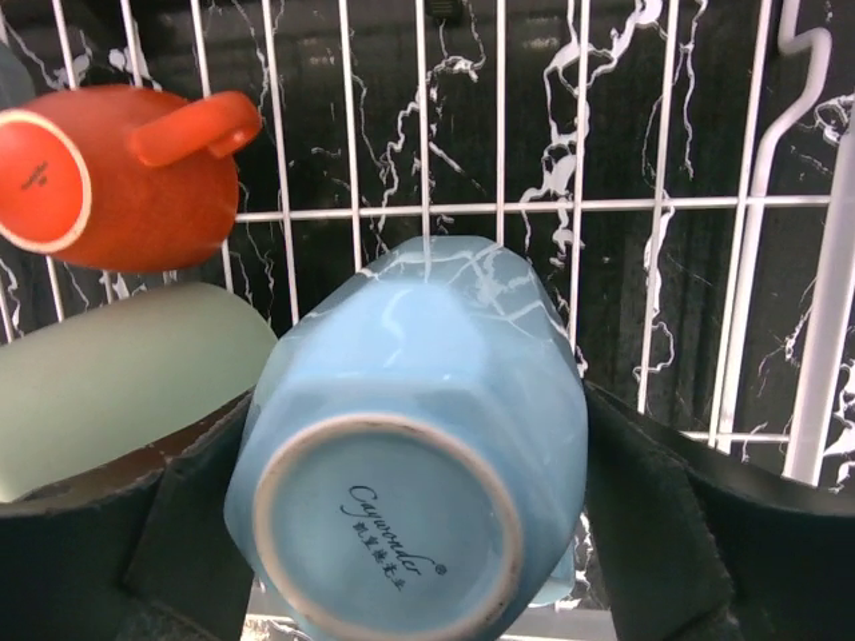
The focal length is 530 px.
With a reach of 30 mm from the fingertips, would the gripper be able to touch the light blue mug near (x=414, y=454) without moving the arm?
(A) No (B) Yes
A
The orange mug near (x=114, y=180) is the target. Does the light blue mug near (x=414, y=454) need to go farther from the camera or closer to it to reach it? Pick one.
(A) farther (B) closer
A
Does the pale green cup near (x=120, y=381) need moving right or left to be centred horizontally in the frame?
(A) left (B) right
B
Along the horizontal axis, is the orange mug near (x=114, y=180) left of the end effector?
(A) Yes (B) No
A
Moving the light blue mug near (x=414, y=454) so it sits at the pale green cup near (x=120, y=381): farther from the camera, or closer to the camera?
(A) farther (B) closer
A
